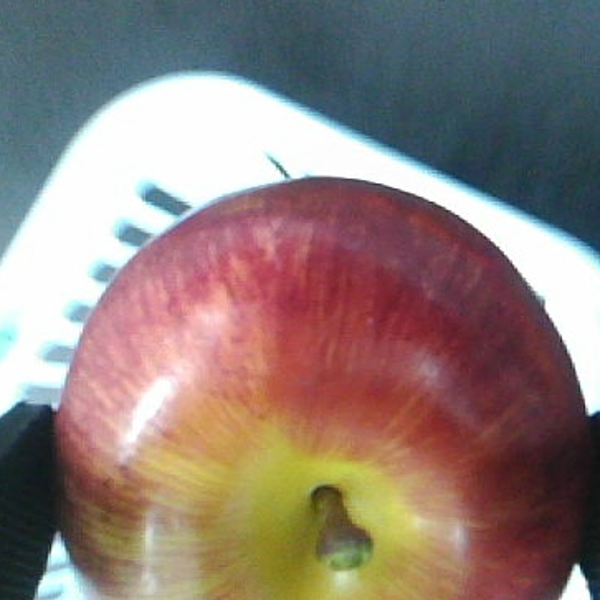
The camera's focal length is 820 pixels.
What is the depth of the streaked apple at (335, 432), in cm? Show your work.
Real size ≈ 6.9 cm
Edge pixels: (57, 432), (589, 432)
Size in pixels = 589 - 57 = 532 px
Depth = focal length * real size / size in pixels = 820 * 6.9 / 532 = 10.6 cm
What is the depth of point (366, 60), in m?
0.423
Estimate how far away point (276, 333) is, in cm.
9.8
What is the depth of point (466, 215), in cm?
27.3
